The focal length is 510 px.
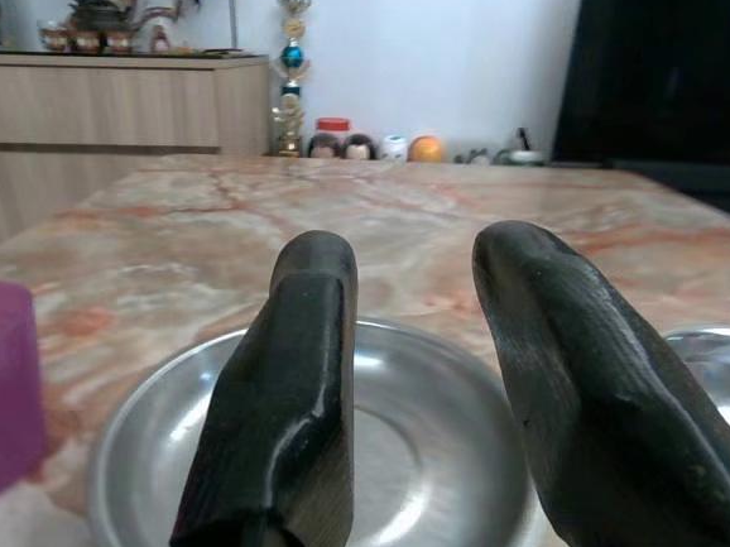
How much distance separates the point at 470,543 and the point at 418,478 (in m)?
0.040

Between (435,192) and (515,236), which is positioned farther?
(435,192)

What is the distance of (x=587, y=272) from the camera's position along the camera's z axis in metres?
0.074

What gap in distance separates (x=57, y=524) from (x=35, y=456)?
40 millimetres

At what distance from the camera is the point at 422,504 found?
23.0 cm

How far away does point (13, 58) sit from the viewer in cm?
93.4

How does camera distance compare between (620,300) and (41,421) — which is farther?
(41,421)

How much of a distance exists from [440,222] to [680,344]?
349 mm

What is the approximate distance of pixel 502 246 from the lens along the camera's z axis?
0.092 meters

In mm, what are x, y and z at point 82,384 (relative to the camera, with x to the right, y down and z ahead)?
(-168, 66, 300)

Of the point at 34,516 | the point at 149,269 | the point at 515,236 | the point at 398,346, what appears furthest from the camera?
the point at 149,269

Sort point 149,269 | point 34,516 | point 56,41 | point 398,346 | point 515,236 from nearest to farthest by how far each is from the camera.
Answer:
1. point 515,236
2. point 34,516
3. point 398,346
4. point 149,269
5. point 56,41

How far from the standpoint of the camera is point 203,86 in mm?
966

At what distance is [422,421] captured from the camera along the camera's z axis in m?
0.277

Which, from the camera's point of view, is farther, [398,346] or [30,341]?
[398,346]

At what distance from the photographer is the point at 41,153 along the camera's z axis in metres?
1.020

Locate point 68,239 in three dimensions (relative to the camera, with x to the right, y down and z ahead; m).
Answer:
(-0.307, -0.035, 0.519)

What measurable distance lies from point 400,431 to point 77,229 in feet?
1.484

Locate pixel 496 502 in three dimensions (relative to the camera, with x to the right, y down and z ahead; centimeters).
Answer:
(5.6, 9.7, 21.8)

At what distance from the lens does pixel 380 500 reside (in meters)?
0.232

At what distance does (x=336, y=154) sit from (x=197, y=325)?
1.160m

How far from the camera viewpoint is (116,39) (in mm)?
958
